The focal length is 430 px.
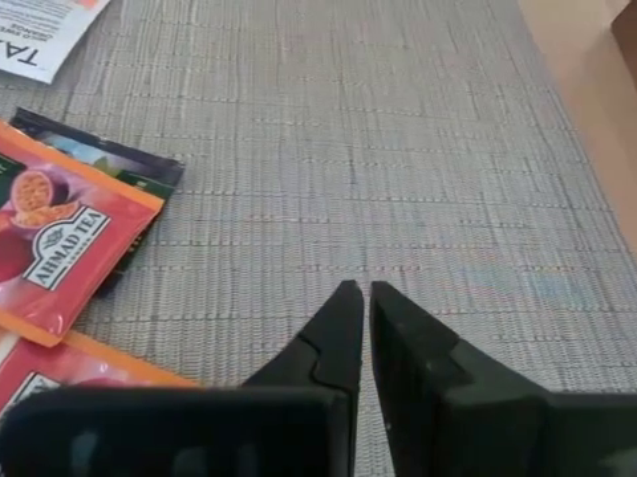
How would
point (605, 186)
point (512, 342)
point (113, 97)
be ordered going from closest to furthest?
point (512, 342) → point (113, 97) → point (605, 186)

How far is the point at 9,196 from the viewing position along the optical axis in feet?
0.51

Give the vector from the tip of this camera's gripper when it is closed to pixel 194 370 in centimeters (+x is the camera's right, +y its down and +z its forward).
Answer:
(-5.2, 2.4, 2.9)

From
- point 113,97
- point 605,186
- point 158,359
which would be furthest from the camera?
point 605,186

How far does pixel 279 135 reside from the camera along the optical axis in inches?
7.97

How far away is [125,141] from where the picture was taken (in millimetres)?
182

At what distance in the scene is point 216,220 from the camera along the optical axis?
171mm

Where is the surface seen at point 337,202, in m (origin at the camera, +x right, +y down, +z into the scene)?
(0.009, -0.016, 0.188)

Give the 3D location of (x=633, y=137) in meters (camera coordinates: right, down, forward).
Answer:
(0.192, -0.062, 0.256)

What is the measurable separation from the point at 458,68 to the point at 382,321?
22.0 cm

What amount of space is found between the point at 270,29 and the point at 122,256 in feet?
0.52

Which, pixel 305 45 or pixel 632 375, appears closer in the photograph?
pixel 632 375

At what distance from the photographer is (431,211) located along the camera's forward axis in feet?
0.64

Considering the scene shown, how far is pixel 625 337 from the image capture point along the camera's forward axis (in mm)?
178

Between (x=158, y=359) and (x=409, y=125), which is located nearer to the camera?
(x=158, y=359)

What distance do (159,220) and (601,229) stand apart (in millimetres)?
206

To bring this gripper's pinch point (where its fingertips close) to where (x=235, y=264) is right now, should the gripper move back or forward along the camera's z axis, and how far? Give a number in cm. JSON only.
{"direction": "forward", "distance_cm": 5.3}

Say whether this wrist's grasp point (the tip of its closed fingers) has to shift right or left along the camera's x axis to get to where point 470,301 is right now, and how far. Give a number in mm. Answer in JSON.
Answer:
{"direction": "right", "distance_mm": 50}

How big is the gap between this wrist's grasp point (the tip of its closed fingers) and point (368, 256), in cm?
6.7

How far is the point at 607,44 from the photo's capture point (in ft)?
1.00

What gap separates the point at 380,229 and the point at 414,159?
49 millimetres

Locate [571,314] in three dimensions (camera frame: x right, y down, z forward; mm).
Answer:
(107, 32, 179)

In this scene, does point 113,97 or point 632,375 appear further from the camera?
point 113,97

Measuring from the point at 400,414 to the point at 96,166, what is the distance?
0.15 meters

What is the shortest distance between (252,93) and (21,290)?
133mm

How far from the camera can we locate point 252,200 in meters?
0.18

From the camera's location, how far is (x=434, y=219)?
0.634 ft
